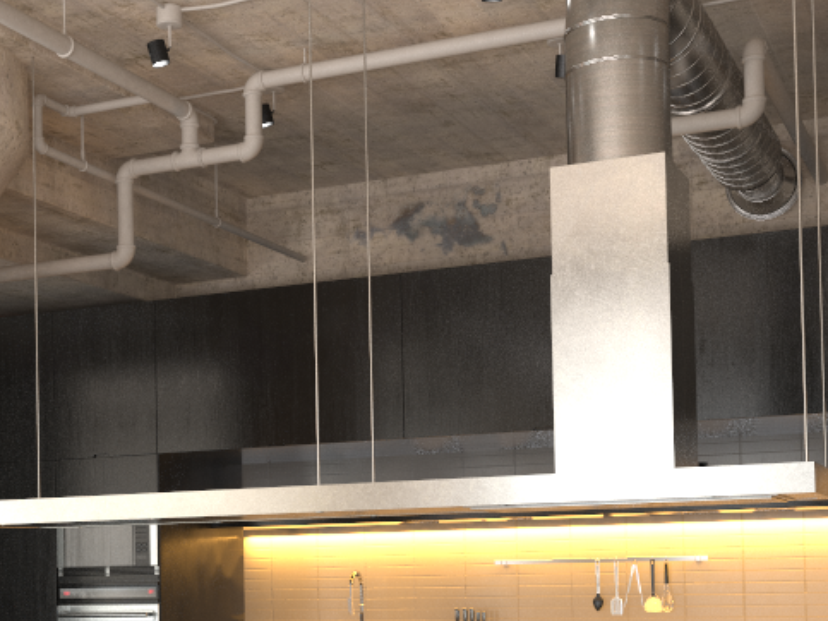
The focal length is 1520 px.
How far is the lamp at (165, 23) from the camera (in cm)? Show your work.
Endpoints: (171, 2), (156, 69)
Actual size ≈ 27.5 cm
Apparent size = √((171 - 156)² + (69 - 2)²) = 69 px
Depth = focal length × actual size / apparent size = 1520 × 27.5 / 69 = 605.8 cm
